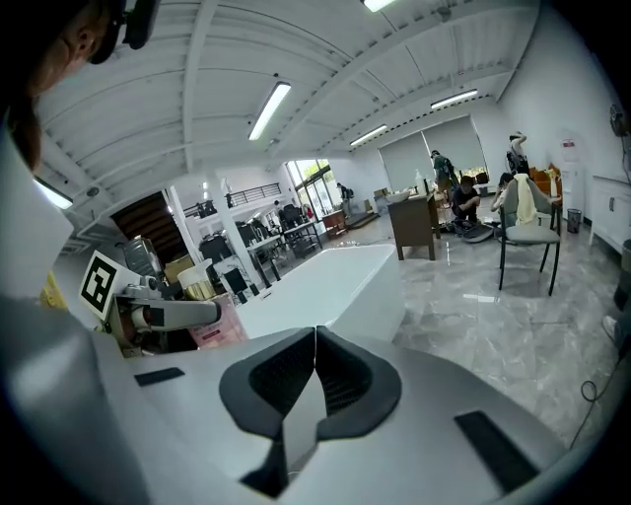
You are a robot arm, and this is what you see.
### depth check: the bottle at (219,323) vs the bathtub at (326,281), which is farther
bathtub

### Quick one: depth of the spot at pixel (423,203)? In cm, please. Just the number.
132.7

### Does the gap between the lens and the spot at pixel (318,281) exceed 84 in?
no

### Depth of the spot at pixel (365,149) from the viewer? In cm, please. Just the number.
463.0

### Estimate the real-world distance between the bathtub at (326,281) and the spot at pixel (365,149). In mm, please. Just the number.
5497

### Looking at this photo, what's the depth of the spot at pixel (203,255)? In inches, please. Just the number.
106.1

